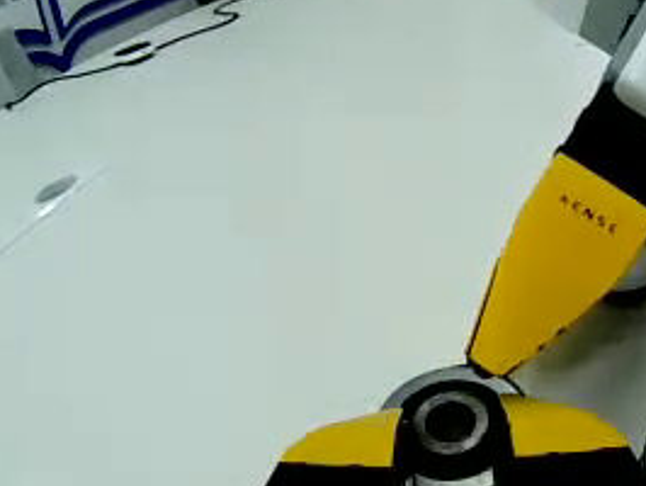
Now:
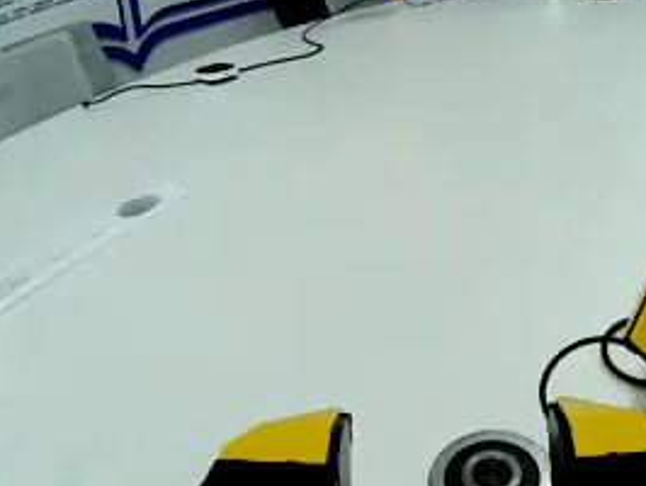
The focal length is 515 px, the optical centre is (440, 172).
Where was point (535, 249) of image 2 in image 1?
[473, 171]
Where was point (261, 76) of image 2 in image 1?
[177, 51]
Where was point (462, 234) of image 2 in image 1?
[391, 167]
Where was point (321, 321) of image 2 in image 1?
[242, 278]
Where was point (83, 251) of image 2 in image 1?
[3, 247]
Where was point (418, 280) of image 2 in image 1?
[346, 219]
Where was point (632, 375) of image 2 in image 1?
hidden
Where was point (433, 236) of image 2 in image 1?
[359, 173]
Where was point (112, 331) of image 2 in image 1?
[30, 323]
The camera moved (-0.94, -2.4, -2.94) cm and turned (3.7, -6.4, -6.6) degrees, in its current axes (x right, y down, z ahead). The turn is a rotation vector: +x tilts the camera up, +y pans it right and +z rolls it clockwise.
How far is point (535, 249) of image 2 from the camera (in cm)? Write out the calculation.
Match in image 1: (473, 171)
Lens distortion: small
Corrected for the turn = (473, 171) rotated by (-3.7, 6.4, 6.6) degrees = (529, 212)
Shift in y = 212 - 249 = -37 px
Pixels from centre = 212 - 172 = 40 px
Depth = (focal length * move down - pixels from centre * move ahead) / shift = (515 * (-2.4) - 40 * (-2.94)) / (-37) = (-1236 - (-117.6)) / (-37) = -1118.4 / (-37) = 30.2 cm
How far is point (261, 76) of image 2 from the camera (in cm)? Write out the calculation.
Match in image 1: (177, 51)
Lens distortion: too large to triangulate
Estimated depth: about 76.7 cm
